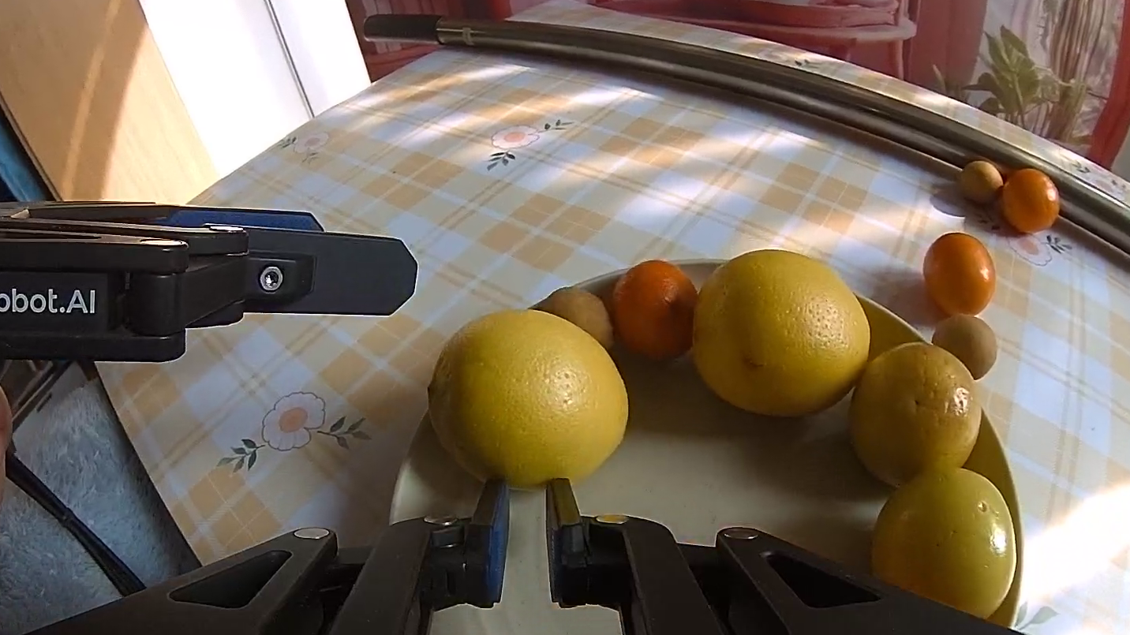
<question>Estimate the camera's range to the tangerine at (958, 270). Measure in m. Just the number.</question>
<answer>0.193</answer>
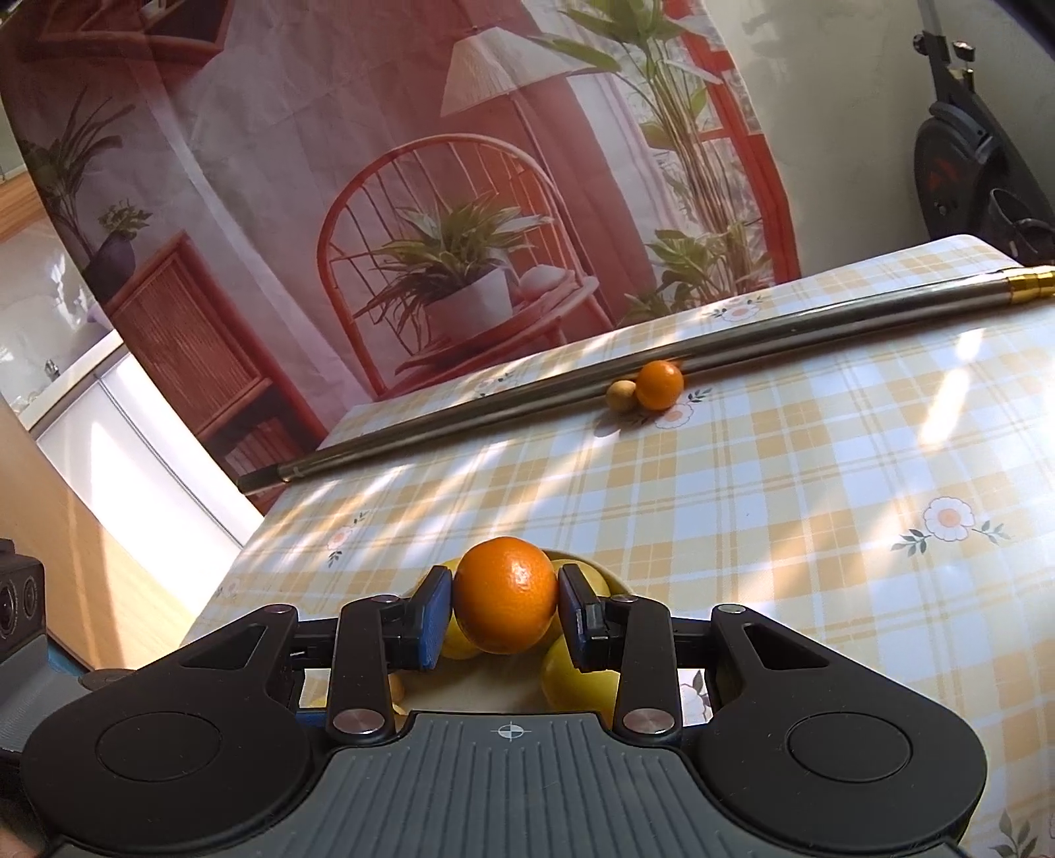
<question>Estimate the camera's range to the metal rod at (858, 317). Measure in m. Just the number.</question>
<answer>0.288</answer>
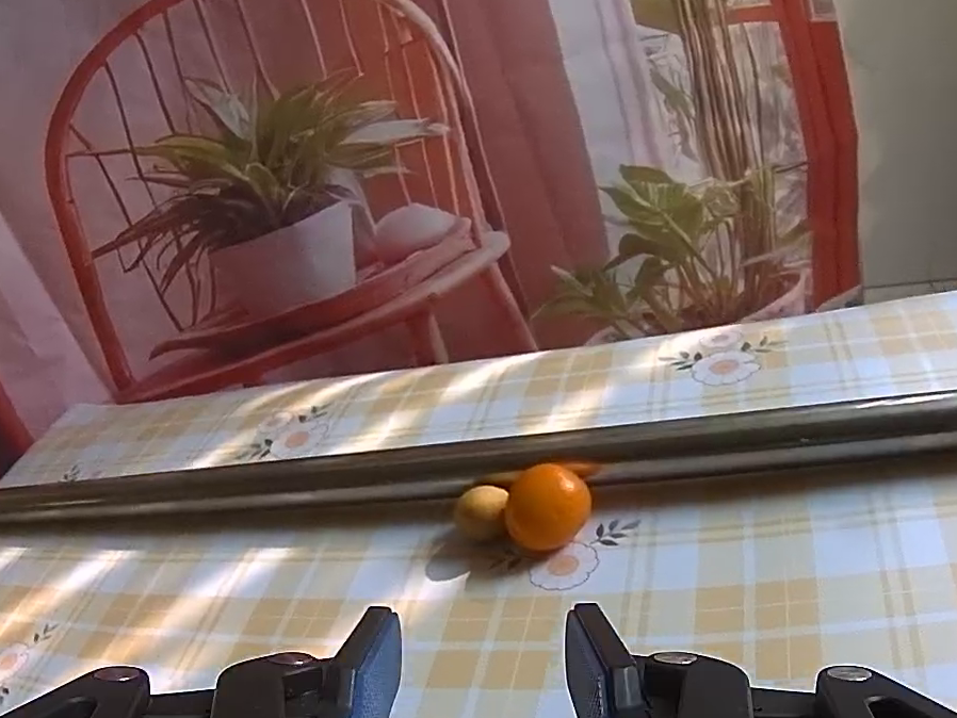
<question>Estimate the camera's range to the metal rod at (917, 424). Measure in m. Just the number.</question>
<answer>0.305</answer>
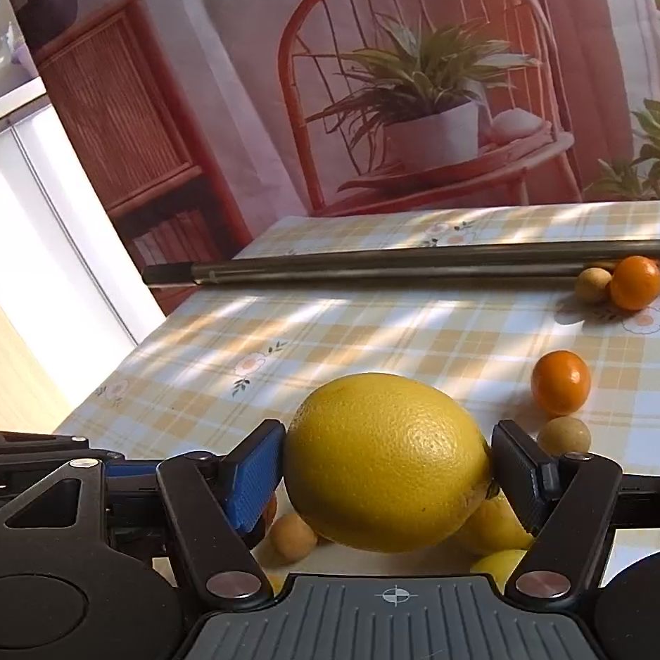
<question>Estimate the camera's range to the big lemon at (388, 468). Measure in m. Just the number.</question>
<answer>0.113</answer>
